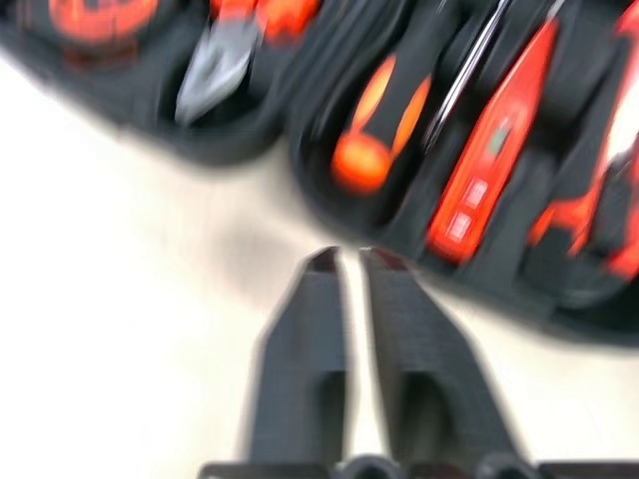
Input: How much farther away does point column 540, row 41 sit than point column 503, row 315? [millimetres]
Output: 22
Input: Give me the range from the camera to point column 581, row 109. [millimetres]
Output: 146
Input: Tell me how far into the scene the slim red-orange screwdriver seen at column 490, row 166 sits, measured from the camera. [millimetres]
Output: 137
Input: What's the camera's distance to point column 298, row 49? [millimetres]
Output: 144
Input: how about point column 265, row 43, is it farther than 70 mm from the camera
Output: yes
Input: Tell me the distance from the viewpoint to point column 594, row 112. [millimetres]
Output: 146
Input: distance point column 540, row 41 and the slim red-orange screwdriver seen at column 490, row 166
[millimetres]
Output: 60
